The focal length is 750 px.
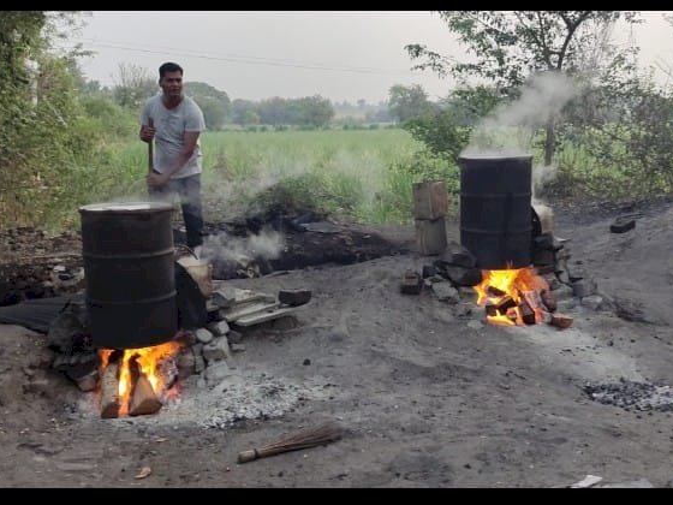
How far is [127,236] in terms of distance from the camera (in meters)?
5.42

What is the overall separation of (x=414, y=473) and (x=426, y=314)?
2.94 m

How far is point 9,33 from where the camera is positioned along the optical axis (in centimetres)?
911

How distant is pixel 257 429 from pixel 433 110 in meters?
9.44

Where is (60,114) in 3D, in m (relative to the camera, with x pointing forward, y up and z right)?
(11.44, 2.10, -4.21)

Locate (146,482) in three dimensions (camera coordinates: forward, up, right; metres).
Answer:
(4.25, -1.30, -1.08)

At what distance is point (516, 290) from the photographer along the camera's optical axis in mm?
7352

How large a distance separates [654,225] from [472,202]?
4.24 m

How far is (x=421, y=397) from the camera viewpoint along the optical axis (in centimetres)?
533

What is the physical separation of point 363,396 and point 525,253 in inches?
112

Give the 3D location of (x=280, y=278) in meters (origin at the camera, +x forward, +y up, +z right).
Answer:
(8.04, -0.28, -0.60)

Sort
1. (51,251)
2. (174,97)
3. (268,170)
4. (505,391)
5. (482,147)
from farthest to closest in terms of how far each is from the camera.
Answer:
(268,170) → (482,147) → (51,251) → (174,97) → (505,391)

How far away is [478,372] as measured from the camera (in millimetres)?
5818

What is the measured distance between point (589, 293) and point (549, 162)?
22.4 feet

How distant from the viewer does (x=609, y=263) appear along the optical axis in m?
9.31

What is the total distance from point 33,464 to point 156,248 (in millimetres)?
1789

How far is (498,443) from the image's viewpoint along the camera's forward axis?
4.39 metres

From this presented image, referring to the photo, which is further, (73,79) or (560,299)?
(73,79)

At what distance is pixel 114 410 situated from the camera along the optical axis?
5315mm

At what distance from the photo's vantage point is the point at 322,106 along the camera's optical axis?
169ft

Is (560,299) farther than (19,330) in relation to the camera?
Yes

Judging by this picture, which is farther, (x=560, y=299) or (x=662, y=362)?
(x=560, y=299)

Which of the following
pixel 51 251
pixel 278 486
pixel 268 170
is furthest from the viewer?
pixel 268 170
